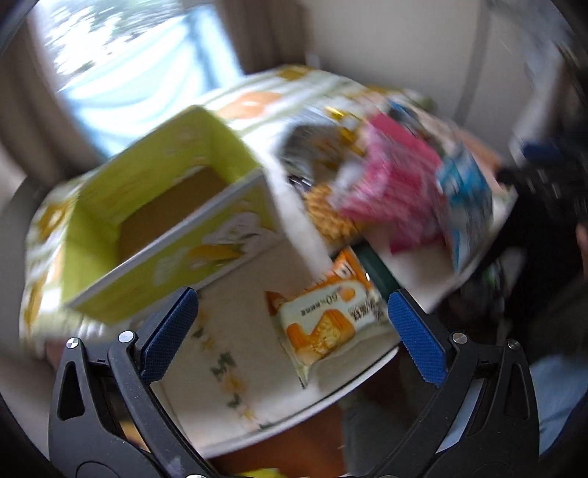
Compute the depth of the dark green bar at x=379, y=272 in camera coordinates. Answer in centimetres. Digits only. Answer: 26.0
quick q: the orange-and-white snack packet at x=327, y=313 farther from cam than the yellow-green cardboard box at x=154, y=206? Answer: no
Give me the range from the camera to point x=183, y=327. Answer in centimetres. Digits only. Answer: 8.8
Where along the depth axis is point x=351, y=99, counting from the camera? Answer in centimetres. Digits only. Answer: 73.8
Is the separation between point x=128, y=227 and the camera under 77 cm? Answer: yes
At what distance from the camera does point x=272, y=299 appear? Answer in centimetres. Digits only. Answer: 26.2
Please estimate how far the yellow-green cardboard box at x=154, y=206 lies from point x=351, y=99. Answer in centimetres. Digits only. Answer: 74.3
